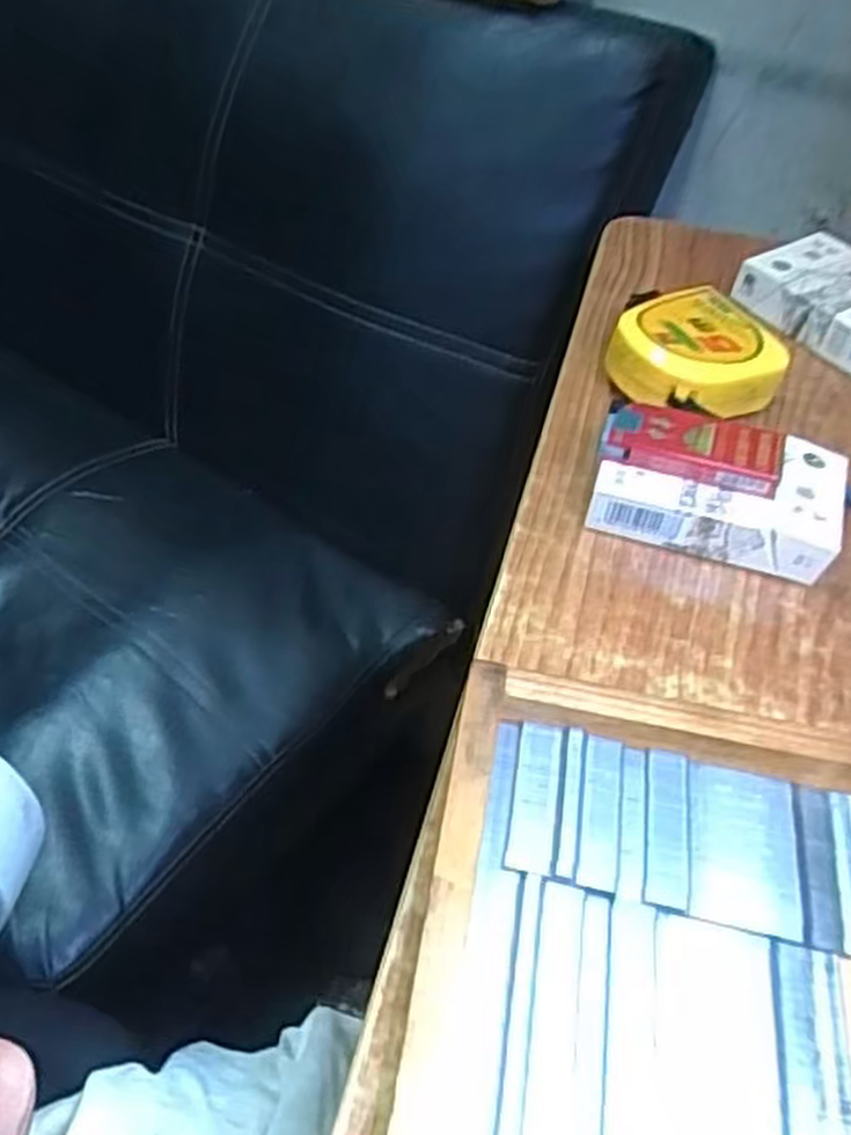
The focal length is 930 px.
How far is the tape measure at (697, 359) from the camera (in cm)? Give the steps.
Edges: (603, 359), (791, 358)
Actual span ≈ 8.6 cm
Span in the image = √((791 − 603)² + (359 − 358)²) = 188 px
Distance from the camera = focal length × actual span ÷ span in the image = 930 × 8.6 ÷ 188 = 42.5 cm
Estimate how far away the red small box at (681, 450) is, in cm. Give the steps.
Edges: (605, 425), (781, 468)
Actual span ≈ 7.2 cm
Span in the image = √((781 − 605)² + (468 − 425)²) = 181 px
Distance from the camera = focal length × actual span ÷ span in the image = 930 × 7.2 ÷ 181 = 37.0 cm
